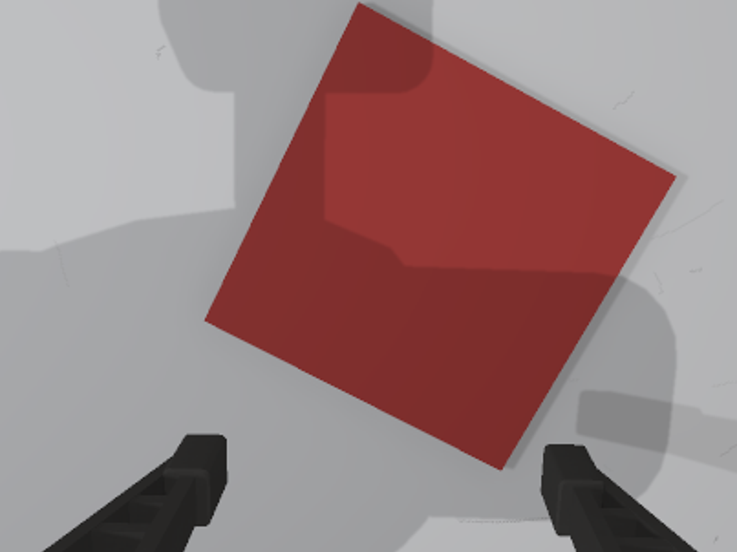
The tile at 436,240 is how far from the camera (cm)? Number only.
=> 23.5
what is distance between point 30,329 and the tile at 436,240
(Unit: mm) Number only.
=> 114
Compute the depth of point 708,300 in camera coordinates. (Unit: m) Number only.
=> 0.237
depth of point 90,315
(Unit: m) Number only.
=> 0.247
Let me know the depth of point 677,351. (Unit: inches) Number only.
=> 9.5
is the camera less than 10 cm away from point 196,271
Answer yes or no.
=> No
